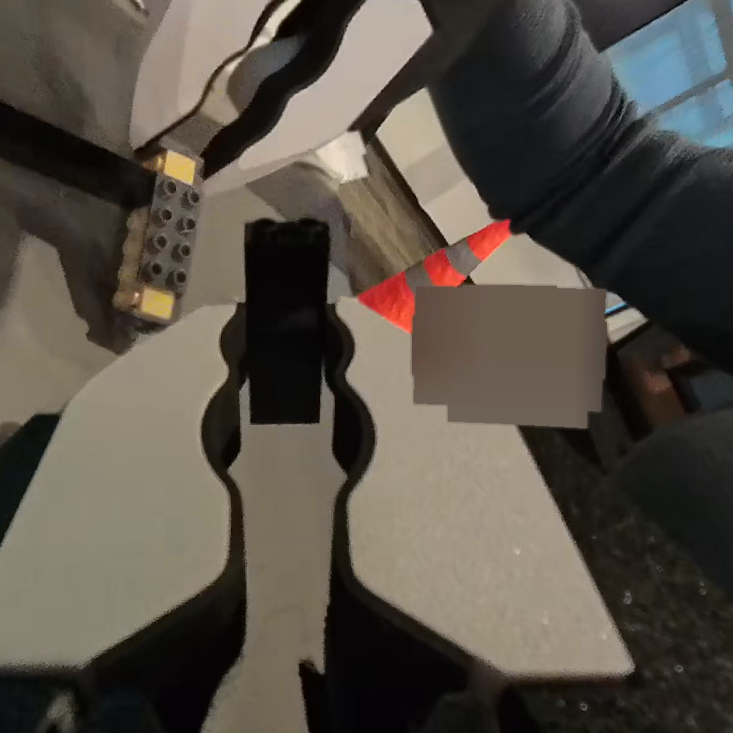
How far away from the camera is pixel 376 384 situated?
103 mm

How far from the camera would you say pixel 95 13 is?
257 millimetres

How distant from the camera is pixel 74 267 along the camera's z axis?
0.594 ft

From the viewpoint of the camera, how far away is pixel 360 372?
10.5 centimetres

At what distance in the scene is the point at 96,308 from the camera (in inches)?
7.21

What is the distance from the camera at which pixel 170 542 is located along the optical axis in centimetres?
7.4

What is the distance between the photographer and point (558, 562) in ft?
0.255

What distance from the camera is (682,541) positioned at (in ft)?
0.988

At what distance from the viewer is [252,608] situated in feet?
0.626
